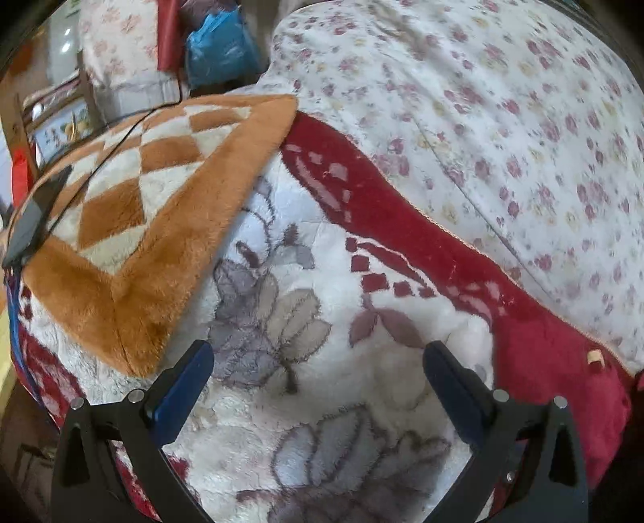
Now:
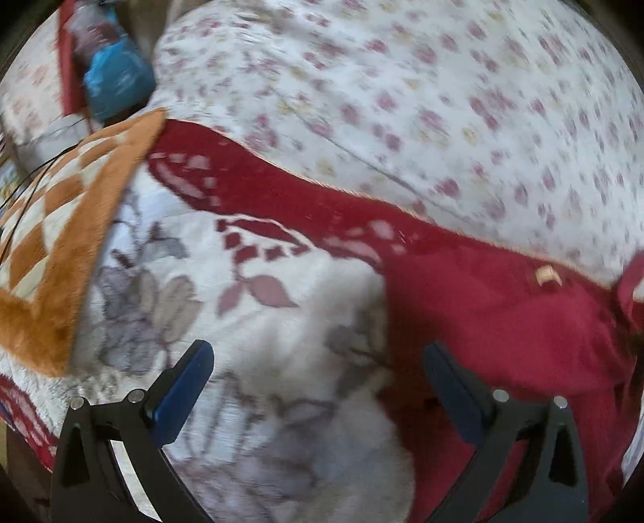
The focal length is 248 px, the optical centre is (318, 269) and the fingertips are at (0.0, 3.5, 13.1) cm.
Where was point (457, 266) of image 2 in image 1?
[543, 336]
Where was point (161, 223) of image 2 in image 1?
[297, 227]
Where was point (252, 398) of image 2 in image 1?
[385, 431]
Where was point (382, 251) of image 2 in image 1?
[493, 310]
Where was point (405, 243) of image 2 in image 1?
[505, 305]
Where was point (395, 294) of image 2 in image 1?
[501, 354]
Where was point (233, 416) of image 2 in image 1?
[364, 447]
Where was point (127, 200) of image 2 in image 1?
[260, 190]
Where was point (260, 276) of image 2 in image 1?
[390, 310]
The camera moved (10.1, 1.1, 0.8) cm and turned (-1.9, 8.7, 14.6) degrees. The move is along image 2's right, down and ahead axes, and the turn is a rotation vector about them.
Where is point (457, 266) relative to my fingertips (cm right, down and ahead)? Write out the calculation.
Match in image 1: (543, 336)
Lens distortion: too large to triangulate
Depth ~ 20.5 cm
Right of the camera ~ 13.0 cm
Down from the camera ~ -0.4 cm
Offset = (right, down, depth) - fingertips = (13.0, -0.4, 20.5) - (0.0, 3.5, 13.1) = (13.0, -3.9, 7.4) cm
If I closed now, would that point be between the fingertips? no
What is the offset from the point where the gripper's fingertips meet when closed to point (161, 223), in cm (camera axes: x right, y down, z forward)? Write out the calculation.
Match in image 1: (297, 227)
Lens distortion: too large to triangulate
Depth ~ 22.1 cm
Right of the camera ~ -16.7 cm
Down from the camera ~ -4.9 cm
Offset = (right, down, depth) - fingertips = (-16.7, -4.9, 22.1) - (0.0, 3.5, 13.1) = (-16.7, -8.4, 9.0) cm
If I closed now, would that point be between the fingertips? no
